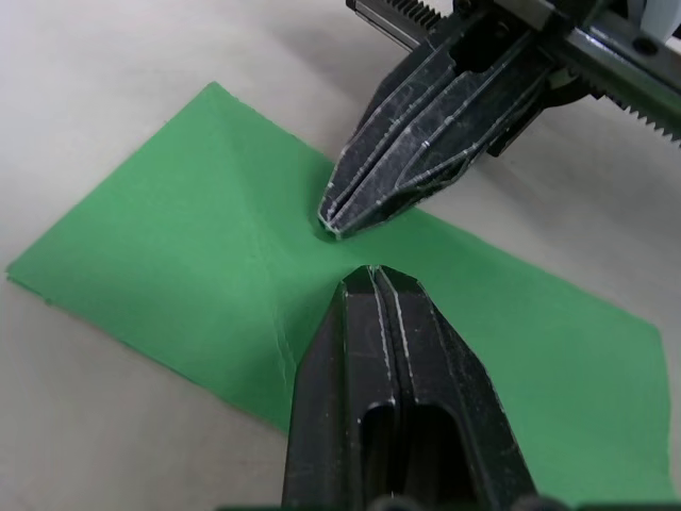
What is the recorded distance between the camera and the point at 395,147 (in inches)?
3.93

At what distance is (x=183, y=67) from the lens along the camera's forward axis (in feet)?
0.43

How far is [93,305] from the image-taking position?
87 millimetres

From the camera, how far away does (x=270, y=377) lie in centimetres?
8.8

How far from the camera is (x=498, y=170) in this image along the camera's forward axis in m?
0.14

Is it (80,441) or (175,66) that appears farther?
(175,66)

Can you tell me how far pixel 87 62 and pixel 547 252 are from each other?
149 mm

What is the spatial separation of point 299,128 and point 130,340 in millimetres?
76

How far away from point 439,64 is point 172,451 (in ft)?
0.35

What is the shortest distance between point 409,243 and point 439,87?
0.04 meters

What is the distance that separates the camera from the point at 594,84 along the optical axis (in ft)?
0.34

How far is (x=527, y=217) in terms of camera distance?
0.439 ft

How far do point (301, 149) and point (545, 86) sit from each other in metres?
0.07

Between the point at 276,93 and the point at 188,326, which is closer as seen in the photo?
the point at 188,326

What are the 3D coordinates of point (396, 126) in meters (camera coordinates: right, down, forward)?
(0.014, -0.031, 0.102)

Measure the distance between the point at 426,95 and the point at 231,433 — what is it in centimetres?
8.9

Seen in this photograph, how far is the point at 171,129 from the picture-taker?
115 millimetres

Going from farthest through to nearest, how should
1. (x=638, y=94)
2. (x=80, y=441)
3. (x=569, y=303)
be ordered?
(x=569, y=303), (x=638, y=94), (x=80, y=441)

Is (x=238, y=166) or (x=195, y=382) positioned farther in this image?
(x=238, y=166)

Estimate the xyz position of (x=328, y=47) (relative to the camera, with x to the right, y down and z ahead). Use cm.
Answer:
(-0.5, -7.9, 15.8)

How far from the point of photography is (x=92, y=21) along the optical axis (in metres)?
0.13

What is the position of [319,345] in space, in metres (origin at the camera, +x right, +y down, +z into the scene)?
(-0.003, 0.015, 0.068)

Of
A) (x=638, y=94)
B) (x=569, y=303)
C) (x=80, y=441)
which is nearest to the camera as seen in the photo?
(x=80, y=441)
